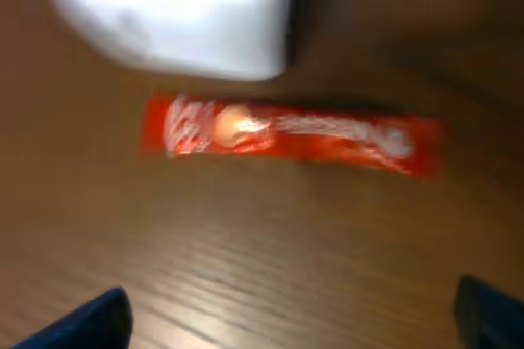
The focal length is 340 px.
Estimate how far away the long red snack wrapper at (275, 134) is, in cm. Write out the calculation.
Physical size ≈ 16.3 cm
Edges: (144, 122), (436, 149)
Size in the image = sqrt((436 - 144)^2 + (149 - 122)^2) = 293 px
Depth = focal length * physical size / size in the image = 340 * 16.3 / 293 = 18.9 cm
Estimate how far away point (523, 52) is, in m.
0.175
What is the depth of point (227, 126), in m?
0.188
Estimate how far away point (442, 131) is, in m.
0.181
